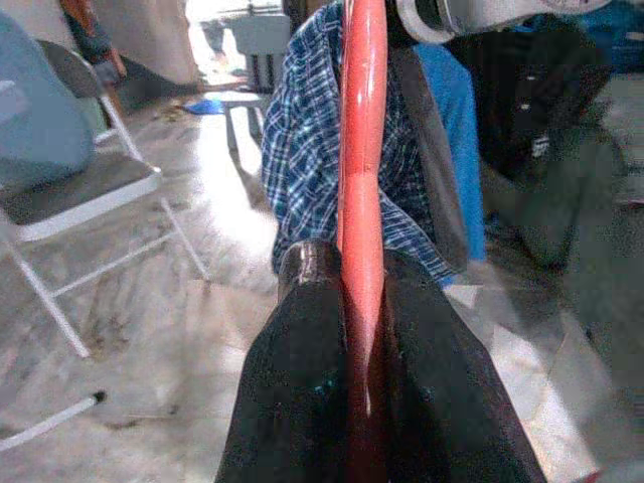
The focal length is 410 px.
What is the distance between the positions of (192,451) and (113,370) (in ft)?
1.109

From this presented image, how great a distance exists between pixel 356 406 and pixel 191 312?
1.211 m

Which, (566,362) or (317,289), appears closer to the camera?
(317,289)

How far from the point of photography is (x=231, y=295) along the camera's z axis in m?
1.248

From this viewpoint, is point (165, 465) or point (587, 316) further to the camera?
point (587, 316)

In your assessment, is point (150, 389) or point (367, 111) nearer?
point (367, 111)

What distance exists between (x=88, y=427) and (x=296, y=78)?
97.7 cm

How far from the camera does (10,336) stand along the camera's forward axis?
1.172 metres

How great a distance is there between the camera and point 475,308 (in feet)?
3.766

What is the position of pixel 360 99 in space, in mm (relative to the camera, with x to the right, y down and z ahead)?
(8, -31, 89)

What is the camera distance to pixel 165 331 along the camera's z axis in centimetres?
114.0

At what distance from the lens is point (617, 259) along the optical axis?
865 millimetres

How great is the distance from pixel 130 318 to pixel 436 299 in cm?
128.8

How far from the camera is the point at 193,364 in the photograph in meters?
1.043

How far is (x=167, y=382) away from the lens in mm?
1003

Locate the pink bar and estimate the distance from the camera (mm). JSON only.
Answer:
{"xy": [362, 151], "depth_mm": 87}

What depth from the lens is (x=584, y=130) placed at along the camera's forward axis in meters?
0.924

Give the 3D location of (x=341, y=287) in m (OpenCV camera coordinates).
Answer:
(0.003, 0.009, 0.076)
